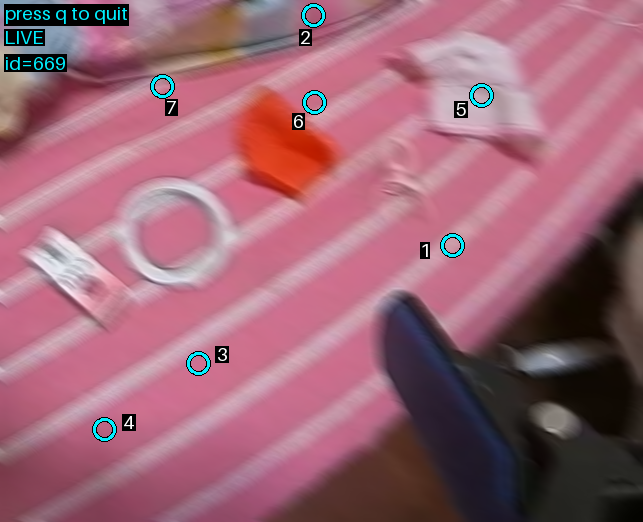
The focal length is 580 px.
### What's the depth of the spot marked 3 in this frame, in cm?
49.7

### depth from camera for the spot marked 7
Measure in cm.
57.6

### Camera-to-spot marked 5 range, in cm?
62.7

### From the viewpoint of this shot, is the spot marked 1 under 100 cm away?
Yes

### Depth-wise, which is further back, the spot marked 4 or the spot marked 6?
spot marked 6

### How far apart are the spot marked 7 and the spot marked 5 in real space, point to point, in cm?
36.0

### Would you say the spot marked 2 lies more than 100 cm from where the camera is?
No

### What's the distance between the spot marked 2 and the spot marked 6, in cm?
9.9

